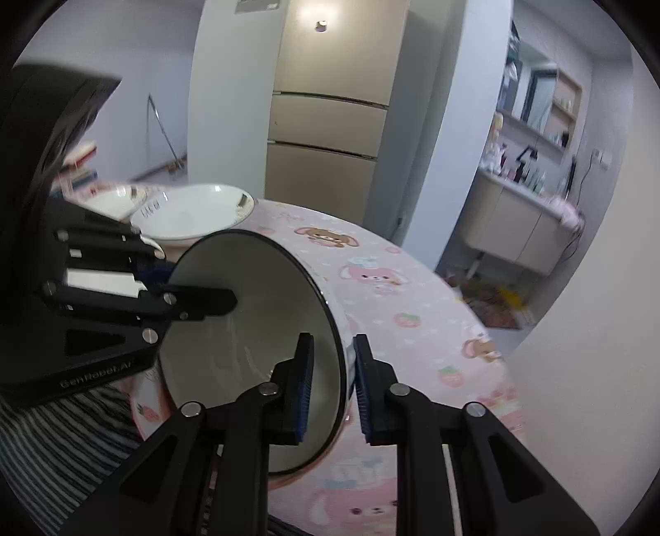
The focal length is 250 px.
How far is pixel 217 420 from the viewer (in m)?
0.066

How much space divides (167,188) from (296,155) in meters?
0.753

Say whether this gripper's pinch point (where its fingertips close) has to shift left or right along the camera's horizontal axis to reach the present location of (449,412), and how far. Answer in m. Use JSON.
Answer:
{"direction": "right", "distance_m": 0.039}

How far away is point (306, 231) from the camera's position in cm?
39.9

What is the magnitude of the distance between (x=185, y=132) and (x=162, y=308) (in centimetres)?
385.4

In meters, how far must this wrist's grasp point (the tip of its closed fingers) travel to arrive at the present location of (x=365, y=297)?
0.172

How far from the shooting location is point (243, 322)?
155 millimetres

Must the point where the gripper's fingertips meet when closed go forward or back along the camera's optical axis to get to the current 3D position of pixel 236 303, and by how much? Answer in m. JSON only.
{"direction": "forward", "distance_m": 0.022}

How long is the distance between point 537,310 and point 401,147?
1575mm

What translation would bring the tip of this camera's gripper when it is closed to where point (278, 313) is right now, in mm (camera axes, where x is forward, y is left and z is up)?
(19, 31, 13)

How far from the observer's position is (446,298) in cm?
32.2

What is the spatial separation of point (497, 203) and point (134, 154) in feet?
11.480

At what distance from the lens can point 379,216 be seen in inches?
69.63

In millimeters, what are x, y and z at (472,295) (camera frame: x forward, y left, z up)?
(1591, -1022, -146)

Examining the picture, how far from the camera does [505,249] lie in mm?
1213

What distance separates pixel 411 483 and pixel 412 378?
0.626ft

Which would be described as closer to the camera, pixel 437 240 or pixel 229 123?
pixel 437 240

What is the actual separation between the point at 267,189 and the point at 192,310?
3.992 ft

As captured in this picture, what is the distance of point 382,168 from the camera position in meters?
1.556

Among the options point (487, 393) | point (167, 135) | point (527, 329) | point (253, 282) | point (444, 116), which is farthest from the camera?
point (167, 135)

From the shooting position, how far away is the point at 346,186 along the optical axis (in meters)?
1.138

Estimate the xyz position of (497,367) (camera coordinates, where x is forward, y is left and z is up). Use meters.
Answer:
(0.235, -0.199, -0.108)

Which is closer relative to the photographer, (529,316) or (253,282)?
(253,282)

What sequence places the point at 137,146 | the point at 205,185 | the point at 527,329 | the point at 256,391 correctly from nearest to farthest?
the point at 256,391 → the point at 205,185 → the point at 527,329 → the point at 137,146

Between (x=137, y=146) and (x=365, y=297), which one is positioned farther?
(x=137, y=146)

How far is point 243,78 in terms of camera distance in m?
1.275

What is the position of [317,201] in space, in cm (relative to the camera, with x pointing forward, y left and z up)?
(121.1, 5.7, 36.1)
